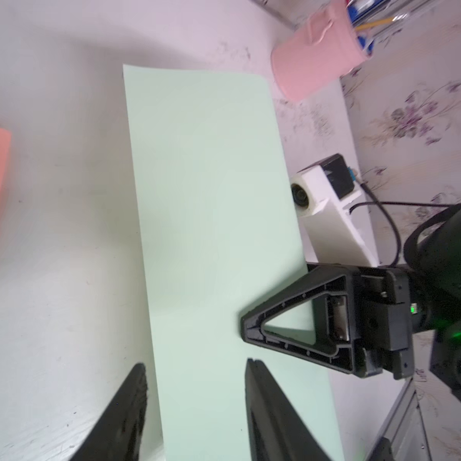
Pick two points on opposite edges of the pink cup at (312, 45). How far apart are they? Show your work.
Real span: about 8.6 cm
Edges: (300, 28), (335, 78)
Span in pixels = sqrt((335 - 300)^2 + (78 - 28)^2) = 61 px
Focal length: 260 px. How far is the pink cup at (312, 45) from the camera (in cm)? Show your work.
Depth = focal length * real span / span in pixels = 260 * 8.6 / 61 = 36.7 cm
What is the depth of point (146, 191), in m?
0.16
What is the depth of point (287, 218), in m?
0.20
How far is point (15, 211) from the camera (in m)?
0.17
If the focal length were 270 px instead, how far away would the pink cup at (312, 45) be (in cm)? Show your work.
Depth = focal length * real span / span in pixels = 270 * 8.6 / 61 = 38.1 cm
